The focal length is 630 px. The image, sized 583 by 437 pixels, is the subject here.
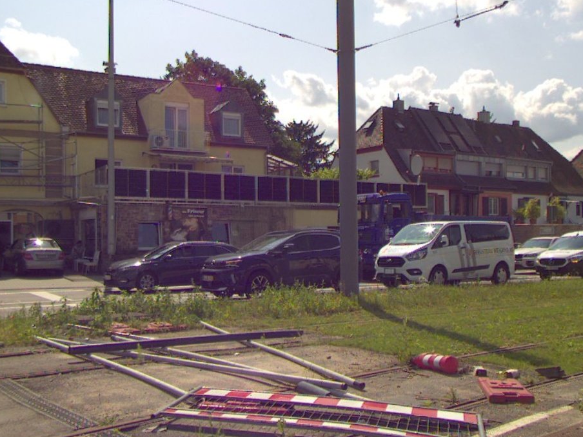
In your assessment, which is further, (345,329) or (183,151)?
(183,151)

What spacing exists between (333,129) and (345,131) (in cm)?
31

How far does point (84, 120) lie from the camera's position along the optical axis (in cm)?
3037

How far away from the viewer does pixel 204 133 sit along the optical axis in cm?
3325

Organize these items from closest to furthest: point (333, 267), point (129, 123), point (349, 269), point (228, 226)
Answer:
1. point (349, 269)
2. point (333, 267)
3. point (228, 226)
4. point (129, 123)

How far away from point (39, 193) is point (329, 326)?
2250 centimetres

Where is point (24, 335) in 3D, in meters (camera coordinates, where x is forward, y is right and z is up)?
(8.87, -3.85, -1.63)

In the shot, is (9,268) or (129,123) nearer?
(9,268)

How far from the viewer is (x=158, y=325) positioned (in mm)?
10061

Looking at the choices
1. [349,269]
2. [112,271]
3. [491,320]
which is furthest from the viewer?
[112,271]

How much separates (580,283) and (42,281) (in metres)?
16.4

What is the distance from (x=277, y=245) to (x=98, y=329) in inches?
257

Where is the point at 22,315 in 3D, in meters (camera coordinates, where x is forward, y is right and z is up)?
(9.92, -4.34, -1.51)

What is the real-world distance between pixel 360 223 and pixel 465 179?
24.8 metres

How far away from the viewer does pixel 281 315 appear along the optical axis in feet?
38.4

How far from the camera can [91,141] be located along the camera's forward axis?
3048 cm

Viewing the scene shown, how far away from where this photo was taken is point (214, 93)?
121 ft

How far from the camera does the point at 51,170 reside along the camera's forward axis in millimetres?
28828

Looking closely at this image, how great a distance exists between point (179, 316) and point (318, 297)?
135 inches

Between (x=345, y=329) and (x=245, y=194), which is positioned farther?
(x=245, y=194)

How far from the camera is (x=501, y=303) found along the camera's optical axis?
13957mm

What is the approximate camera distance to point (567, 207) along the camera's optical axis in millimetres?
55298

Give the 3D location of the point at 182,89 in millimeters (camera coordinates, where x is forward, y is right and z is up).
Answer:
(32744, -5711, 6464)
